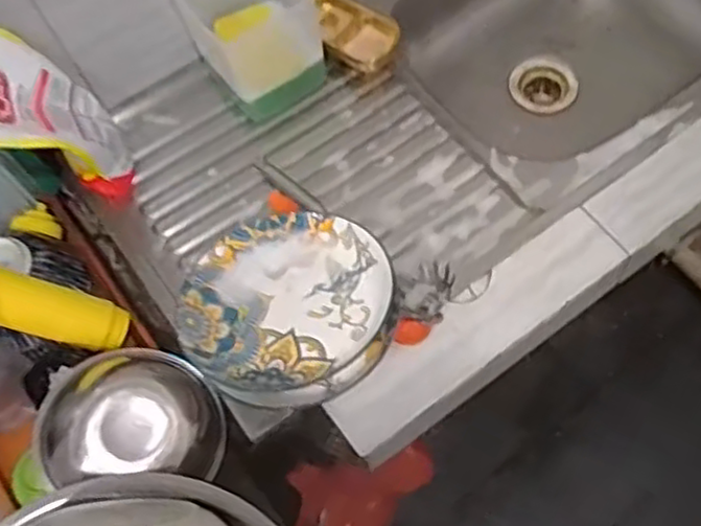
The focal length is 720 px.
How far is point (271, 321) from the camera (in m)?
0.749
